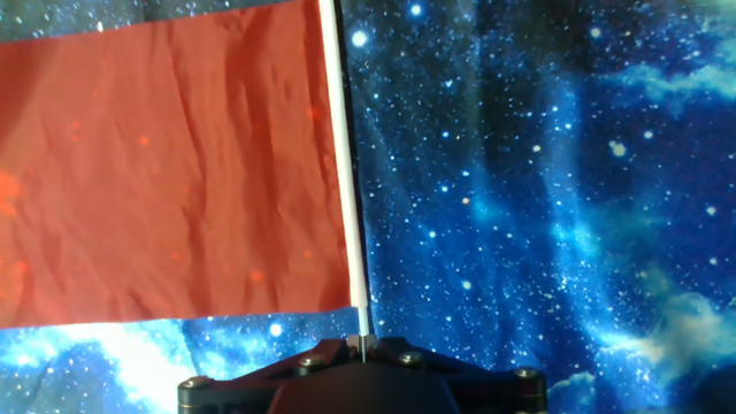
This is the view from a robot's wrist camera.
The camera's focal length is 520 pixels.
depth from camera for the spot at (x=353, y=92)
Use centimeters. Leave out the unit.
32.6
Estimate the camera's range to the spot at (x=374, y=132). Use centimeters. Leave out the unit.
32.7
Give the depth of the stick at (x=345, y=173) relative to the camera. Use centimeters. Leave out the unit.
33.0
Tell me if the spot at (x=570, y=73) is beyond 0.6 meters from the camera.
no
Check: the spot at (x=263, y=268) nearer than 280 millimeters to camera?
no
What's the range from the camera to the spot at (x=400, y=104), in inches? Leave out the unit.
12.7
